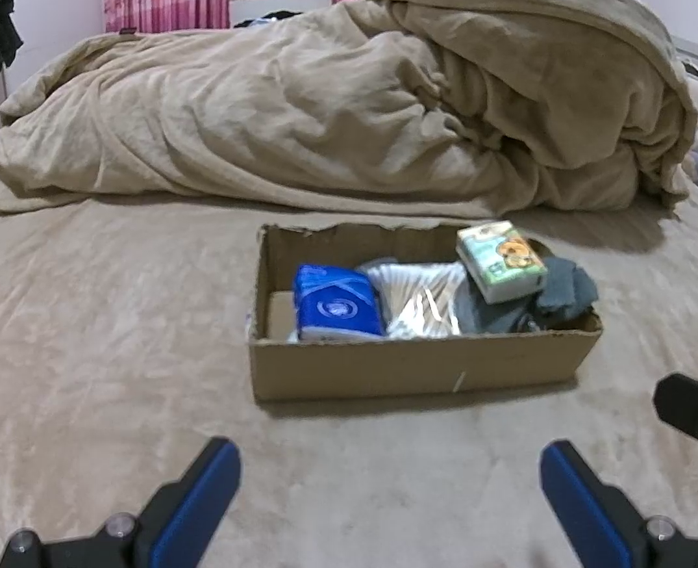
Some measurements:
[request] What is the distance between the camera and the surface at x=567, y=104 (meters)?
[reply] Approximately 0.376 m
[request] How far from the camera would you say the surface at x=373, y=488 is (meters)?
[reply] Approximately 0.226 m
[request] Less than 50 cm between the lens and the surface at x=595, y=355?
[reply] Yes
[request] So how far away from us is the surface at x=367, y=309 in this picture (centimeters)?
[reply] Approximately 26.7 cm
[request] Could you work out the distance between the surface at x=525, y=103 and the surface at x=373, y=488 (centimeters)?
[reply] Approximately 46.6 cm
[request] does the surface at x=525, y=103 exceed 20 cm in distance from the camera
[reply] Yes
